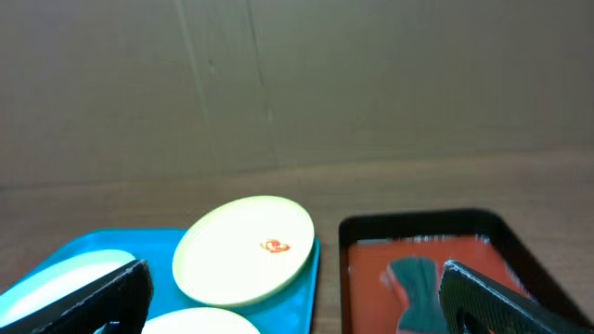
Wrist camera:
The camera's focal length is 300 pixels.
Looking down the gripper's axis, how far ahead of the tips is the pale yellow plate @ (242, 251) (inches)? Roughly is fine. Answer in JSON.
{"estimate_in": 10}
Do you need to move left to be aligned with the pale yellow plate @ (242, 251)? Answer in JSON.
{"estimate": true}
